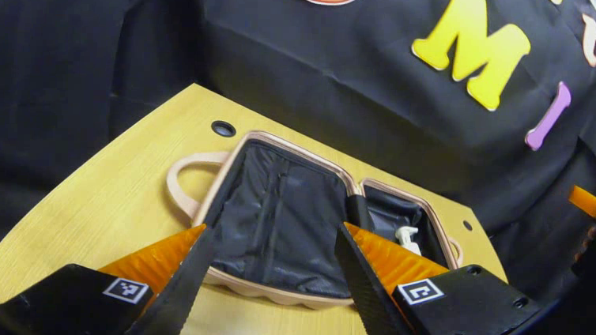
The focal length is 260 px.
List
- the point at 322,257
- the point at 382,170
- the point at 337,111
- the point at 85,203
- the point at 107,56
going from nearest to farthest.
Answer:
the point at 85,203 → the point at 322,257 → the point at 107,56 → the point at 337,111 → the point at 382,170

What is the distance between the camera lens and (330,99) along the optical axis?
0.584 m

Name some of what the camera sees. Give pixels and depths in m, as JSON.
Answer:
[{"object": "pump bottle", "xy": [407, 237], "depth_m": 0.465}, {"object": "suitcase", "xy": [283, 231], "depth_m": 0.309}]

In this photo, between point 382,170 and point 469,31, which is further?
point 382,170

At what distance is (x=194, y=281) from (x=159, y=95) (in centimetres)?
61.7

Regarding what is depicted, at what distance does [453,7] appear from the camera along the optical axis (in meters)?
0.393

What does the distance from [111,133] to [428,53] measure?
866mm

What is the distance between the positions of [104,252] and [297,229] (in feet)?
0.773

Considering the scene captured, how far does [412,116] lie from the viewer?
0.596 metres

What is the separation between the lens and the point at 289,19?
0.455 meters

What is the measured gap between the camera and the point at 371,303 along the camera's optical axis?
0.283ft

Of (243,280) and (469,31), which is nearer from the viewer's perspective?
(243,280)

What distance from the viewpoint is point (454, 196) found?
798mm

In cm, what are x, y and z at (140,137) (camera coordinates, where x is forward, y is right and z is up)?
(31.7, -23.3, 4.2)

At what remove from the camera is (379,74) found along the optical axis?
0.531 m

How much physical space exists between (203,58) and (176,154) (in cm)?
32.7

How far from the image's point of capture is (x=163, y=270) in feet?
0.295

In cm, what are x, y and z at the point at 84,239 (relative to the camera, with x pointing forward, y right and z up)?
(17.5, -20.7, -9.7)
